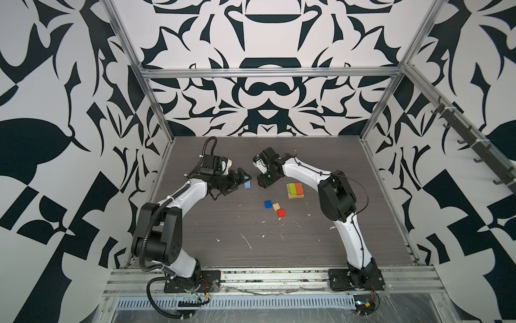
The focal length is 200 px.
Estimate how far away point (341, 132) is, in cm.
127.4
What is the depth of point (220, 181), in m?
0.773
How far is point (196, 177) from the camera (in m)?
0.669
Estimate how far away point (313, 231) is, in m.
0.876
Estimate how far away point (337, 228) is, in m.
0.654
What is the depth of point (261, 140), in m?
1.247
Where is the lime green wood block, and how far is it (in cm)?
(291, 186), 99.2 cm
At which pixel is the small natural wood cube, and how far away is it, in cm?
(276, 206), 93.5 cm
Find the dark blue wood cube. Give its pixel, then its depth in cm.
(268, 204), 94.3 cm
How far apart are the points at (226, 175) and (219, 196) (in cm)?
8.5
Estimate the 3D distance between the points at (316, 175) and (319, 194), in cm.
6.1
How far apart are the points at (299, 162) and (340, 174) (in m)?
0.153
